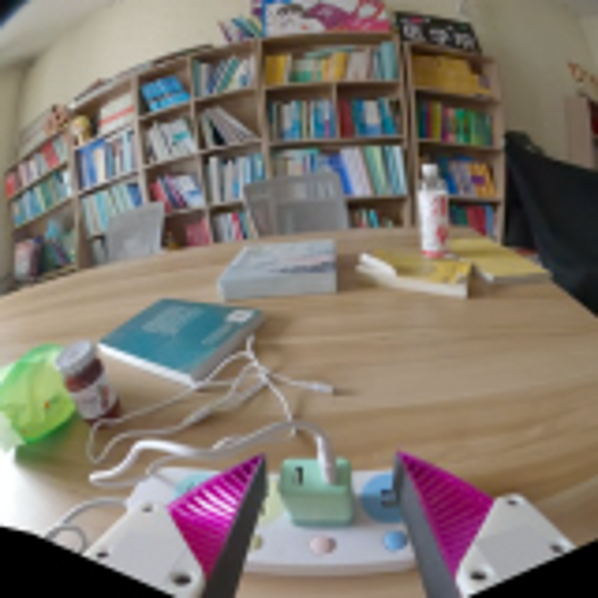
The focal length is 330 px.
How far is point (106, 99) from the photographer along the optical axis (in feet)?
5.388

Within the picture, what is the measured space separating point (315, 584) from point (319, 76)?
2.100 m

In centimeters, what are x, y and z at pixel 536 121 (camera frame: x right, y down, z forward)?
(176.1, -144.7, 169.7)

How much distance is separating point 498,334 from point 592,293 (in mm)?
1512

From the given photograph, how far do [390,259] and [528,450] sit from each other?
468 mm

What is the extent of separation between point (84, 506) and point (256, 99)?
2055mm

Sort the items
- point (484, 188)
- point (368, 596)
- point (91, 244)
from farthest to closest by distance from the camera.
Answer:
1. point (91, 244)
2. point (484, 188)
3. point (368, 596)

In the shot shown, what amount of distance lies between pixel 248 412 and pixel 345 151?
5.741ft

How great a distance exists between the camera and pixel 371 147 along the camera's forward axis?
1710 mm

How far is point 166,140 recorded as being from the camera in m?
1.738

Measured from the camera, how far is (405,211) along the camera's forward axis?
185.6cm

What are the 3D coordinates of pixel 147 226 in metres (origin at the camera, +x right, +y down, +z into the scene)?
(-0.939, -0.468, 1.842)

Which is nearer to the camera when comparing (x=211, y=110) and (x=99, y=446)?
(x=99, y=446)

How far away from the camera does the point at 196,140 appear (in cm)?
172.3

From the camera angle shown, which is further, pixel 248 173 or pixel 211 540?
pixel 248 173

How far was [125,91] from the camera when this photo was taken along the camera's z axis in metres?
1.636

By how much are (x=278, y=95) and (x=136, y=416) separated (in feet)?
6.310

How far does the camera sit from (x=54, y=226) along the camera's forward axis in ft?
6.496

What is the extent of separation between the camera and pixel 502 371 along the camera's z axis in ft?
1.057

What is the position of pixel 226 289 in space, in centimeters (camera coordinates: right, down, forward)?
(-13.2, -1.9, 58.3)

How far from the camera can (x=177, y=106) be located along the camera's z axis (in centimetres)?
163.3

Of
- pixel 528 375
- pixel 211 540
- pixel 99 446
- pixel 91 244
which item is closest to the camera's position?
pixel 211 540

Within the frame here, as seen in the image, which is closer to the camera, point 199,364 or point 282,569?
point 282,569
